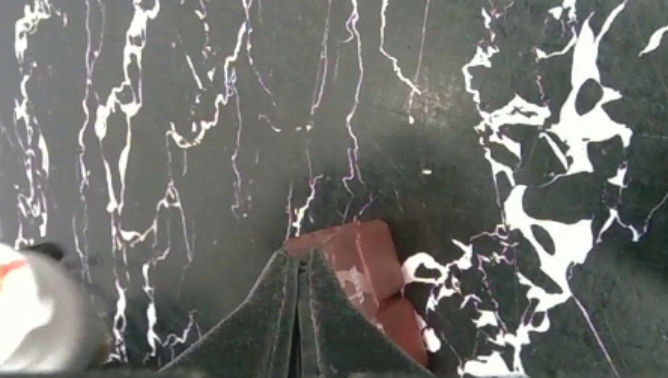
point 26,157 z-depth:
0.445 meters
distance camera to point 393,310:
0.223 meters
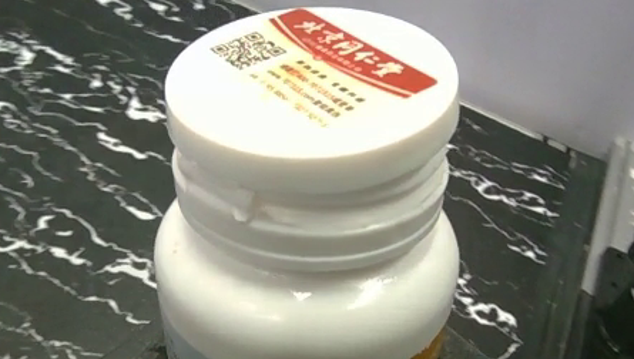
point 54,49 z-depth:
0.654 meters
distance camera to point 522,195:
0.650 meters
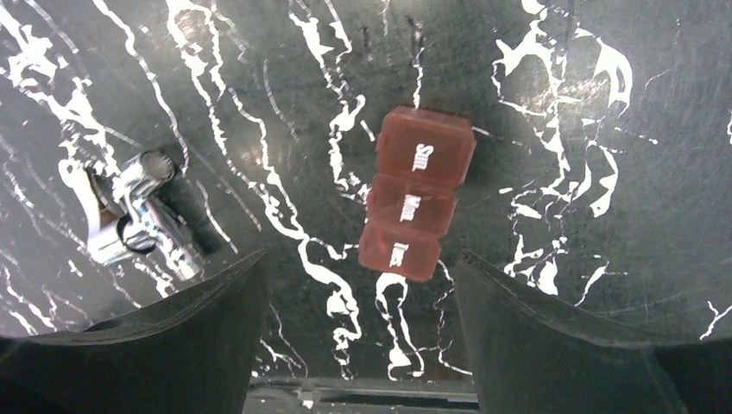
point 413,159 z-depth:
0.163 meters
distance camera to point 347,260:
0.232 meters
